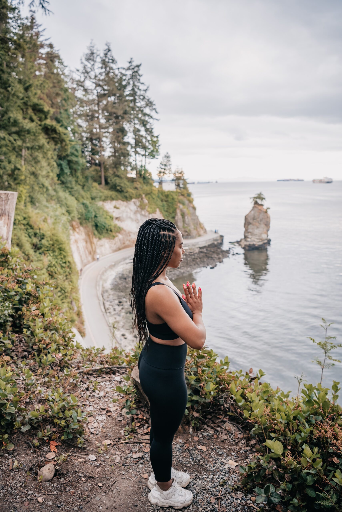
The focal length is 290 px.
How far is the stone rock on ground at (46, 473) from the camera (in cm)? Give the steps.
Edges: (47, 464), (47, 481)
Real size ~ 15.8 cm
Size in pixels = 481 - 464 = 17 px
Depth = focal length * real size / size in pixels = 290 * 15.8 / 17 = 269.5 cm
